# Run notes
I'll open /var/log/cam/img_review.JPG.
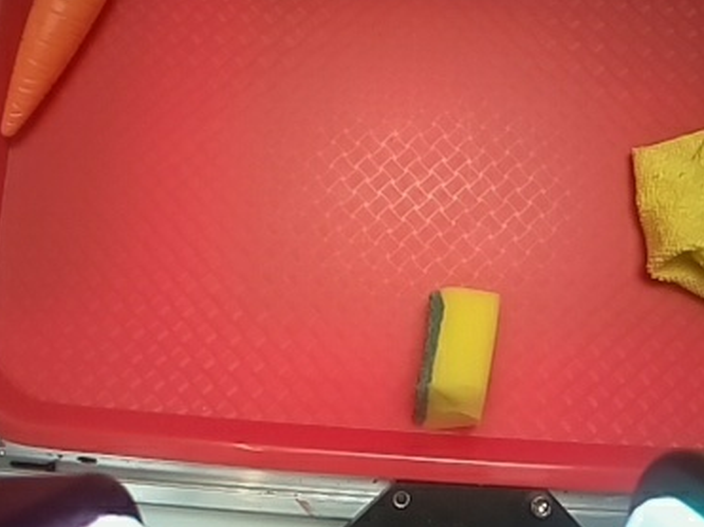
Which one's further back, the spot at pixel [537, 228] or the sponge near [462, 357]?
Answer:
The spot at pixel [537, 228]
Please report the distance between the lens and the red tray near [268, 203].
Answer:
306 millimetres
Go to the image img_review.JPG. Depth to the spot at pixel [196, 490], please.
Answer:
290 millimetres
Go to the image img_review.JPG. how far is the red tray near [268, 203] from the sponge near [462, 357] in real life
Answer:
122 millimetres
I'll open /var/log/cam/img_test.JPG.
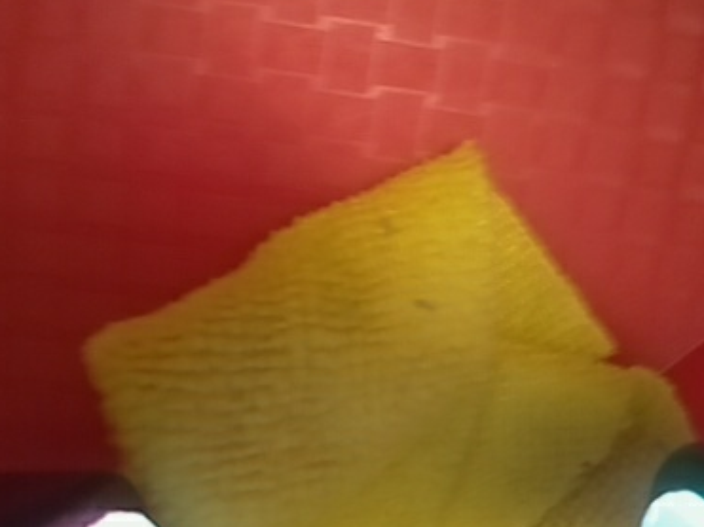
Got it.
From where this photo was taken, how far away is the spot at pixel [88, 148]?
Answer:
96 millimetres
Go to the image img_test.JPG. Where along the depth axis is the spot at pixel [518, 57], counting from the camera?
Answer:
100 millimetres
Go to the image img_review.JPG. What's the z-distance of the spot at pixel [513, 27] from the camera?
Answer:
313 millimetres
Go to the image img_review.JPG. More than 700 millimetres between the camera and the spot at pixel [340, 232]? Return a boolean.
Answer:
False
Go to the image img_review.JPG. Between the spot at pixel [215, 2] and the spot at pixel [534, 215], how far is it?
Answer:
193 millimetres
